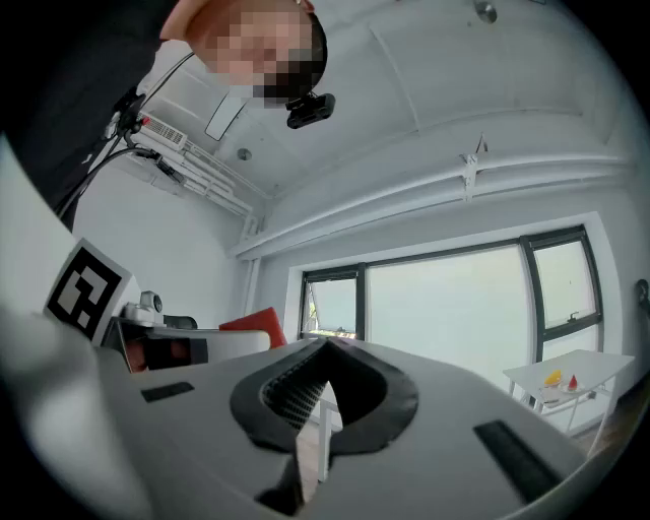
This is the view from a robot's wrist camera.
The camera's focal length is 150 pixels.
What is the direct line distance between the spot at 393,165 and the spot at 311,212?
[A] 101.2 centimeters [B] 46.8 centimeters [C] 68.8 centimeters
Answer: A
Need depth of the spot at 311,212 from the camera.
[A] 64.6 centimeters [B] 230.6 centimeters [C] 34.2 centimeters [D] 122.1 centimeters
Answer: D
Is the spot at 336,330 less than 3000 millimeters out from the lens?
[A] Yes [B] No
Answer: A
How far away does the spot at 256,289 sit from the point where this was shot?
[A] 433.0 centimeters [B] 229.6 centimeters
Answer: B
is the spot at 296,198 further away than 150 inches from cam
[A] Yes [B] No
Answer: B
